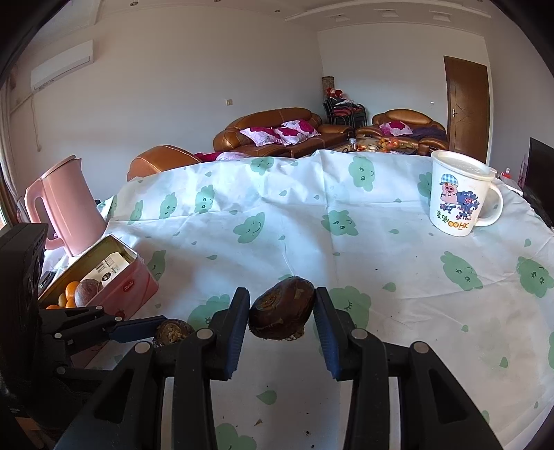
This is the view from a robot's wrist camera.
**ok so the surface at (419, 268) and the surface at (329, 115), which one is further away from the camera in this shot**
The surface at (329, 115)

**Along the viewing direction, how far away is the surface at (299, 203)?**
0.330 m

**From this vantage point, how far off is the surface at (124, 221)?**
0.391 m

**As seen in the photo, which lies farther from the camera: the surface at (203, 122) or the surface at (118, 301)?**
The surface at (203, 122)

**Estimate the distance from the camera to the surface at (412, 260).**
0.198 m

